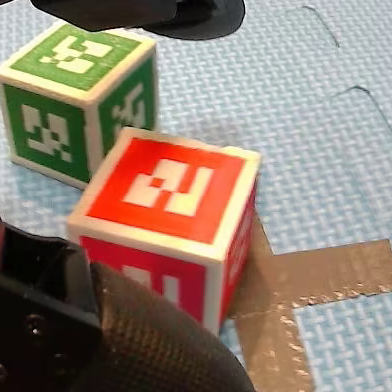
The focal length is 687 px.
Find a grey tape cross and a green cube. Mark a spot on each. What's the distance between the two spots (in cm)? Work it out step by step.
Grey tape cross: pixel (331, 277), depth ≈ 16.4 cm
Green cube: pixel (77, 97), depth ≈ 16.6 cm
Difference in the image plane ≈ 7.8 cm
Depth difference = 16.6 - 16.4 = 0.2 cm
Total distance = √(difference in the image plane² + depth difference²) = √(7.8² + 0.2²) = 7.8 cm
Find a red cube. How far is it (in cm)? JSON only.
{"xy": [167, 213], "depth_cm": 13.3}
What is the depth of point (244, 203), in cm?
13.4
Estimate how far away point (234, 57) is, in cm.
24.0
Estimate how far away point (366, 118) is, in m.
0.21
